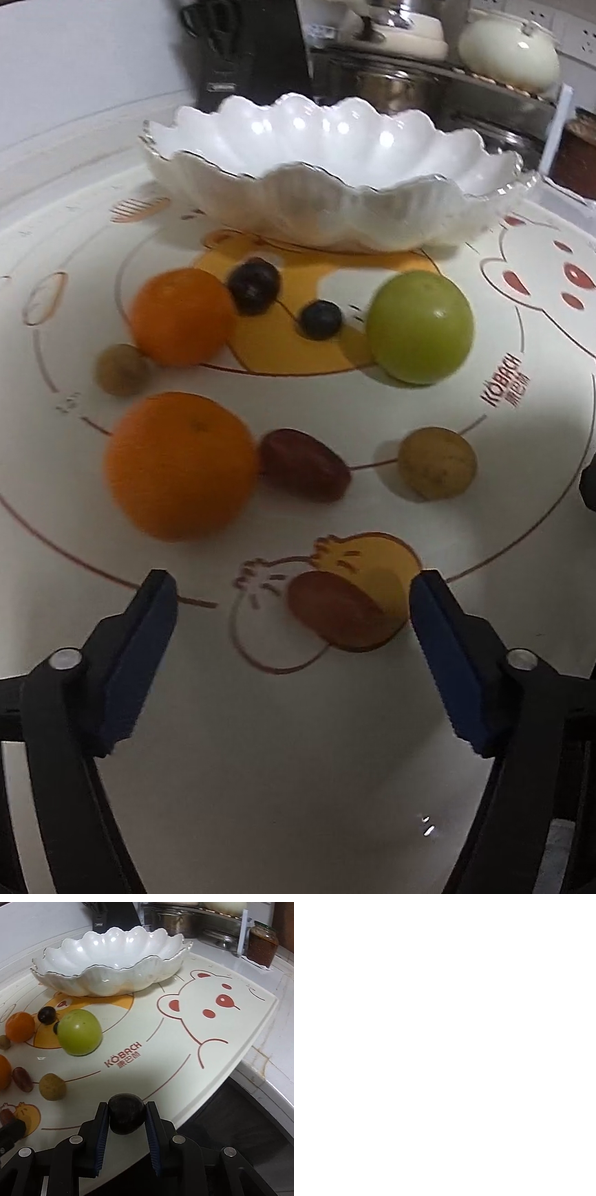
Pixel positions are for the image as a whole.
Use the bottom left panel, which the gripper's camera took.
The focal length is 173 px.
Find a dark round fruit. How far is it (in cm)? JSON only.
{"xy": [126, 1117], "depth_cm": 10.6}
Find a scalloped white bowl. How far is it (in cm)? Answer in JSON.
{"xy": [110, 961], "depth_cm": 32.5}
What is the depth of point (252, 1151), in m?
0.250
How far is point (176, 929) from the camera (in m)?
0.454
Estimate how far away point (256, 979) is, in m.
0.294
